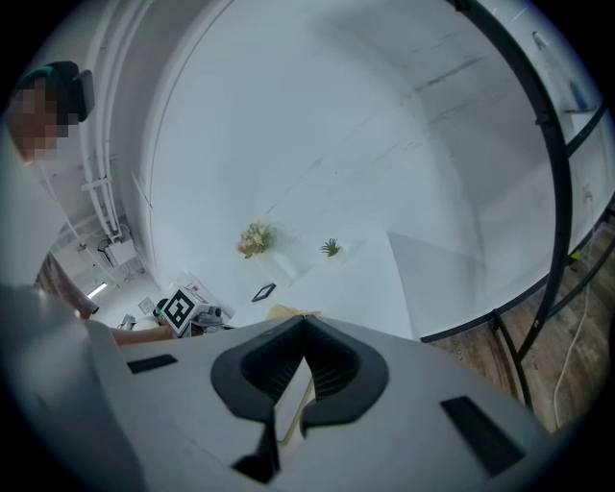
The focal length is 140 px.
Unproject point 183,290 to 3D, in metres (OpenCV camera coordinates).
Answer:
(-0.218, 0.083, 0.204)

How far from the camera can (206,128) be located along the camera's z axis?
0.511m

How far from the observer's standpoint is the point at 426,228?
403 millimetres

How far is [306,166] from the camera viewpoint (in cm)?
46.1

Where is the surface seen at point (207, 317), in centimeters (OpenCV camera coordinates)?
(-17.8, 13.3, 21.4)

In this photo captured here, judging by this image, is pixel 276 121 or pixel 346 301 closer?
pixel 346 301

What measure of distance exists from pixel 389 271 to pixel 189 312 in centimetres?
39.2

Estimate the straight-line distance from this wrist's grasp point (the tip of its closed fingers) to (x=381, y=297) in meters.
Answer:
0.214

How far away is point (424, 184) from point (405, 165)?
0.080 meters

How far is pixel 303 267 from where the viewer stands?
2.177 ft

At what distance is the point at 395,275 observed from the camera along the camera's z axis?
269 millimetres

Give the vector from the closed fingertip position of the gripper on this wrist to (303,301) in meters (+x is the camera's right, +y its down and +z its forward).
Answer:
(-0.003, 0.130, 0.336)

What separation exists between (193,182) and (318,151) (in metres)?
0.753

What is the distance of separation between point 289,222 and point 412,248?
0.475m

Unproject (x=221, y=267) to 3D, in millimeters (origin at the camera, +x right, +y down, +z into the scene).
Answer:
(-610, 173, 952)

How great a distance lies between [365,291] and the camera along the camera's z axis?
0.969 ft

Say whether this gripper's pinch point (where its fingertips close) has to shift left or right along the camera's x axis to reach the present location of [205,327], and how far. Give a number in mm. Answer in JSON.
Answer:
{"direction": "left", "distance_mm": 162}

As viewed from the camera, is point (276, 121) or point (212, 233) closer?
point (276, 121)

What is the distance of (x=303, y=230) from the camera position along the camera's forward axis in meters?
0.576

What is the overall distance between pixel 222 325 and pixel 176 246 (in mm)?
1469

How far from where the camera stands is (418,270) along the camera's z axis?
0.471 meters

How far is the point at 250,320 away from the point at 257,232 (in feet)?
1.300

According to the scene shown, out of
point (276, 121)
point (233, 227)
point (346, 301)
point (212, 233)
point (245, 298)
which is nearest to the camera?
point (346, 301)

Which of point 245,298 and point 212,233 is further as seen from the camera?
point 245,298

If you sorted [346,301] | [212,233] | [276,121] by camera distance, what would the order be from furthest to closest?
[212,233] > [276,121] > [346,301]

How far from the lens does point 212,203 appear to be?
69.9 centimetres

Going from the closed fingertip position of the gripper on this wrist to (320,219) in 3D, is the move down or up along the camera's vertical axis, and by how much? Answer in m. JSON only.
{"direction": "up", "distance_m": 0.142}
